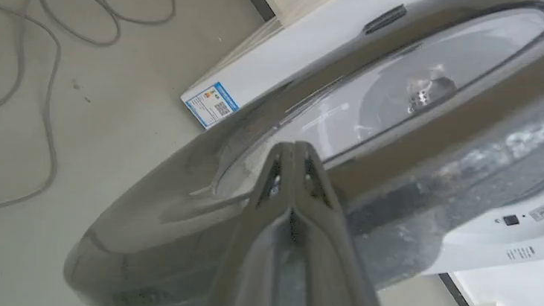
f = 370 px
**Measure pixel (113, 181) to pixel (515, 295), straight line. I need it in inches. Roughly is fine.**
approx. 57 inches

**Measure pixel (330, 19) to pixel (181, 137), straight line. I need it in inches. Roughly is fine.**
approx. 16 inches

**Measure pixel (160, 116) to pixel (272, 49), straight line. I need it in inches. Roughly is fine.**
approx. 11 inches

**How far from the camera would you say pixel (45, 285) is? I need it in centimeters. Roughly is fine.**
approx. 53 centimeters

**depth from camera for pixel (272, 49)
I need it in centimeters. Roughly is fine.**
approx. 61 centimeters

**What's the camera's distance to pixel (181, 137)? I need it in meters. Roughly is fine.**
approx. 0.78 meters

